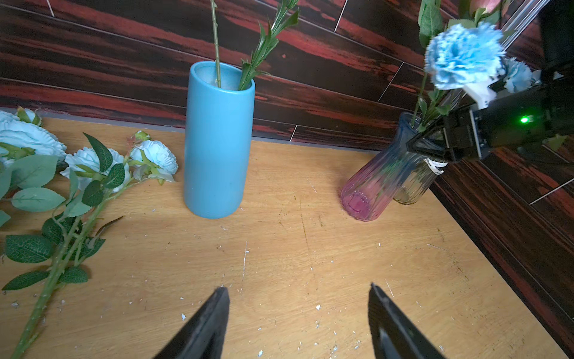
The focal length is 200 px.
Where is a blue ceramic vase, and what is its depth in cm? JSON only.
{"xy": [217, 139], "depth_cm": 24.8}
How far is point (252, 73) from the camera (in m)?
0.241
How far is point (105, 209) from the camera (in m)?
0.297
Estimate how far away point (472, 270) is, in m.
0.499
